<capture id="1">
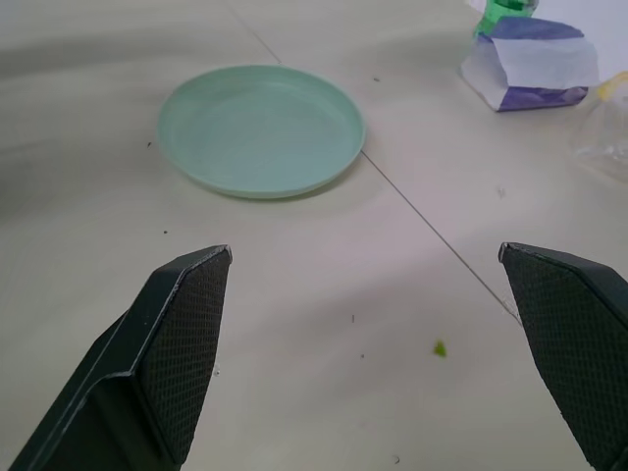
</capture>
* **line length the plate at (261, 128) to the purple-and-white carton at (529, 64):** 314 mm.
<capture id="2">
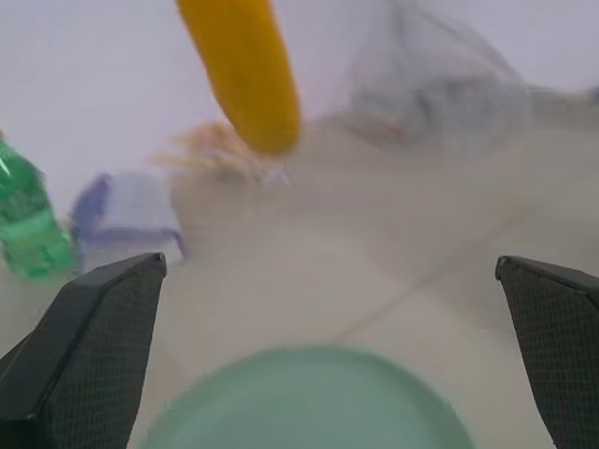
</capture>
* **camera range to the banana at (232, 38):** 201 mm.
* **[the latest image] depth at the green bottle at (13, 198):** 484 mm.
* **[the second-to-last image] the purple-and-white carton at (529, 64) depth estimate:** 440 mm.
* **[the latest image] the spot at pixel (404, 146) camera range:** 679 mm.
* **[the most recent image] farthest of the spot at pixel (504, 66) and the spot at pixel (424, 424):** The spot at pixel (504, 66).
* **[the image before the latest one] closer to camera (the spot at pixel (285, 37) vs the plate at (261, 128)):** The plate at (261, 128).
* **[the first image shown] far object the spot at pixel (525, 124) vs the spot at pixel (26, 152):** The spot at pixel (525, 124).
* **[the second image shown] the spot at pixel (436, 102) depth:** 651 mm.
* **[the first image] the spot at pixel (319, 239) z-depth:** 307 mm.
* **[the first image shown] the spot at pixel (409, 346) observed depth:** 255 mm.
